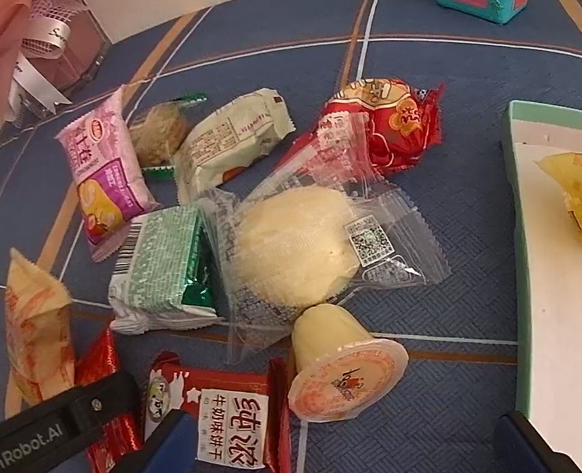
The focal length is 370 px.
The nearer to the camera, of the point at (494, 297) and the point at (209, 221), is the point at (494, 297).
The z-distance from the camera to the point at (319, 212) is 14 centimeters.
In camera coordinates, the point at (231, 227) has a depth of 17 centimeters.
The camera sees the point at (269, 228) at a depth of 15 centimeters.
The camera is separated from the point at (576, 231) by 14 centimeters.
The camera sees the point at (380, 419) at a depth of 13 centimeters.
